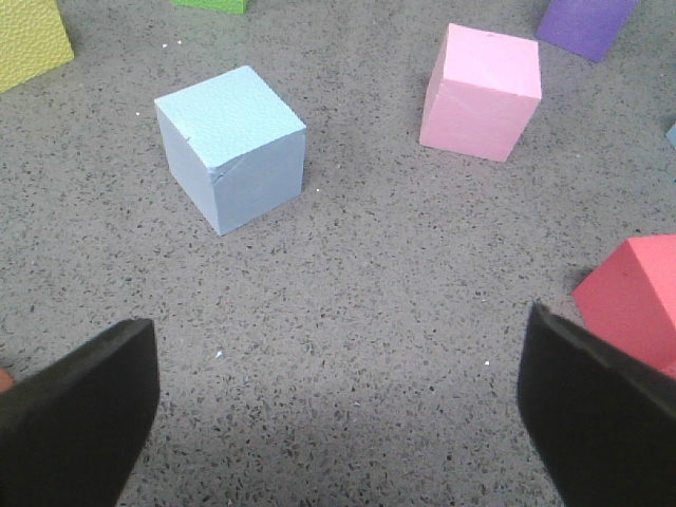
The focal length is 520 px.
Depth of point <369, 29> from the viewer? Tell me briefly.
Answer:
Looks like 17.4 inches.
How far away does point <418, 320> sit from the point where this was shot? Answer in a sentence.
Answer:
It's about 11.4 inches away.
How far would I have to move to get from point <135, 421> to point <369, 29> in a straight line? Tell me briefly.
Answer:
Close to 16.2 inches.
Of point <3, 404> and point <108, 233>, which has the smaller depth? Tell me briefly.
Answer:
Point <3, 404>, by the look of it.
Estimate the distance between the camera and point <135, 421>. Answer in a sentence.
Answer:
It's about 3.5 inches away.
